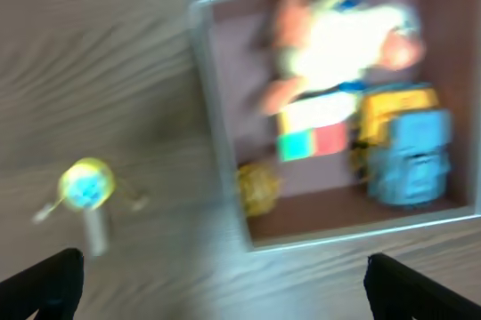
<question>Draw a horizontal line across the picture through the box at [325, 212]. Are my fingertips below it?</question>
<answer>Yes.</answer>
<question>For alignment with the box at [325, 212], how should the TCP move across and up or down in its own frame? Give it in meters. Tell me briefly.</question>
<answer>It's 0.094 meters to the right and 0.091 meters down.</answer>
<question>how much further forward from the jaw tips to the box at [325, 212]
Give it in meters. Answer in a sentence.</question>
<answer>In the gripper's forward direction, the gap from the tips to the box at [325, 212] measures 0.151 meters.</answer>
